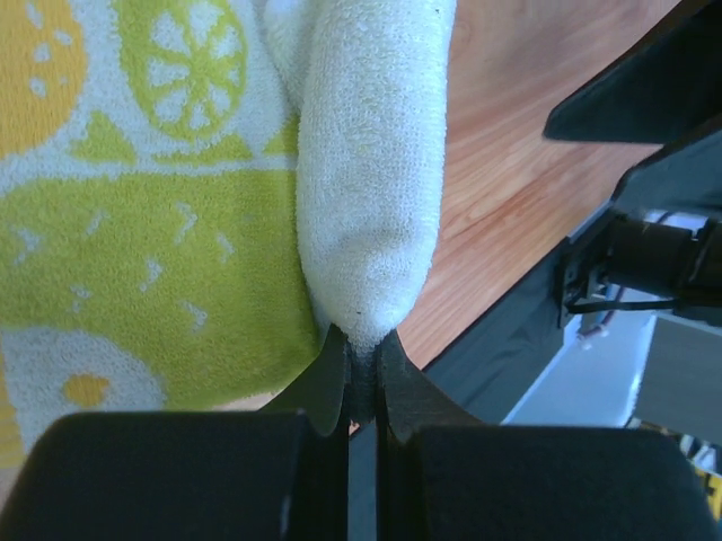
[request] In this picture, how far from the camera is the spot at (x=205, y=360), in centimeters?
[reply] 13.2
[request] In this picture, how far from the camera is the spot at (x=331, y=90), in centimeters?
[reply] 11.7
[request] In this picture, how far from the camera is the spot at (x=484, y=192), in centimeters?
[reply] 24.8
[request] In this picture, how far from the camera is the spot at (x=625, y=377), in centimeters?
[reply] 69.4
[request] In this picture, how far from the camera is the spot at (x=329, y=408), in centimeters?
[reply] 7.8
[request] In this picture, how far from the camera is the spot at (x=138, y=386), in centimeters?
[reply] 11.6
